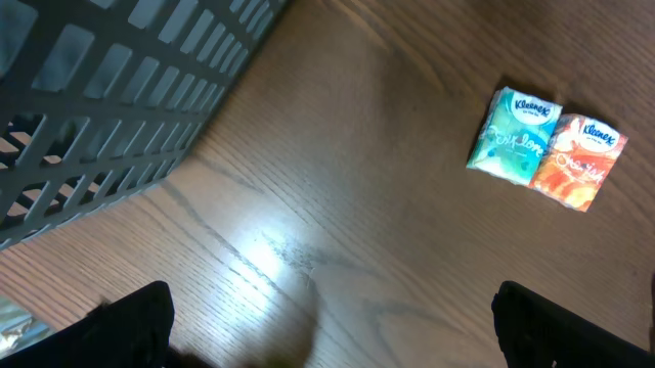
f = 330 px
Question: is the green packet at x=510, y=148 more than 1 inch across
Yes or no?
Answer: Yes.

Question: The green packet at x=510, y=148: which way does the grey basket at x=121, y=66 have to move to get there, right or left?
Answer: right

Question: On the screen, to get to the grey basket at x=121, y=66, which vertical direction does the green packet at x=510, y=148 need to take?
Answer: up

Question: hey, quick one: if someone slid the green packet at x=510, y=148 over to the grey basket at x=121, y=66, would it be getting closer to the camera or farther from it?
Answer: closer

